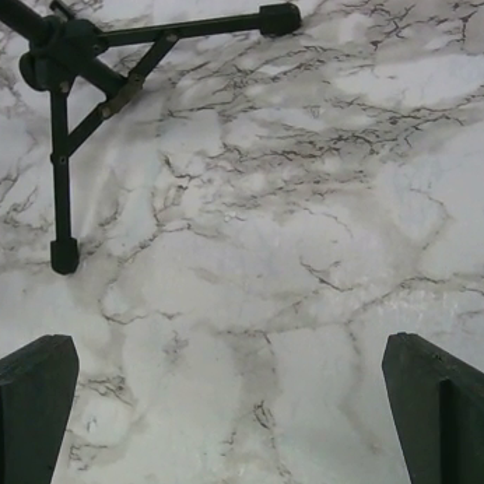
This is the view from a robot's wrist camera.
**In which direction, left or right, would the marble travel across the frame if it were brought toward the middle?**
Left

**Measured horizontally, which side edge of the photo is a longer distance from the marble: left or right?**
Left

